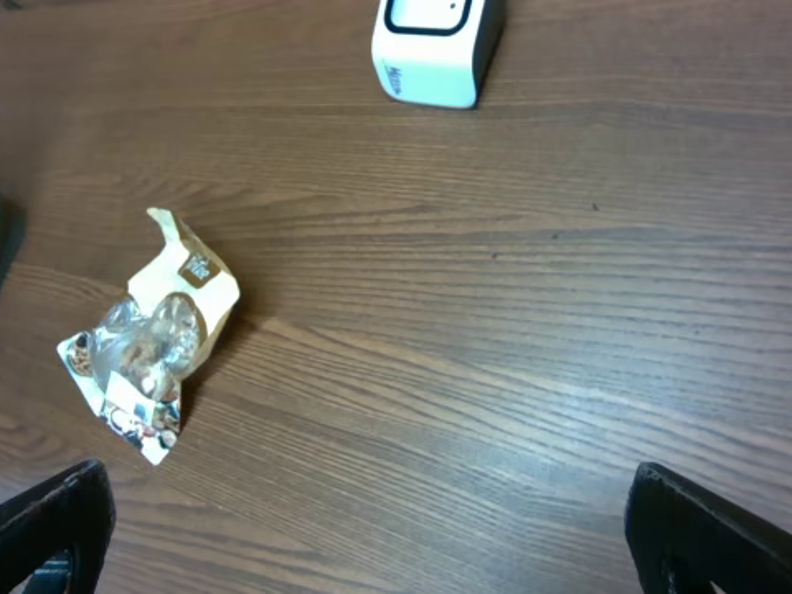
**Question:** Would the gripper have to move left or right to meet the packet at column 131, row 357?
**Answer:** Left

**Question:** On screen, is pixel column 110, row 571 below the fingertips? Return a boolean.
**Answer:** True

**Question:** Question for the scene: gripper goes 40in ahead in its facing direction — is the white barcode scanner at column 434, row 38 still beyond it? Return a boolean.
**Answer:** False

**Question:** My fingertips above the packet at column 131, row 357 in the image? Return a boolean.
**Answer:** False

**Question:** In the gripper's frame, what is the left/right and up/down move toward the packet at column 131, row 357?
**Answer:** Left by 0.208m / down by 0.172m

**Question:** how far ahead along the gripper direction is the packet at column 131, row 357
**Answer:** 0.328m

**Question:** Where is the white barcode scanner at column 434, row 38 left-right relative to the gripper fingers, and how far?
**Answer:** Right by 0.050m

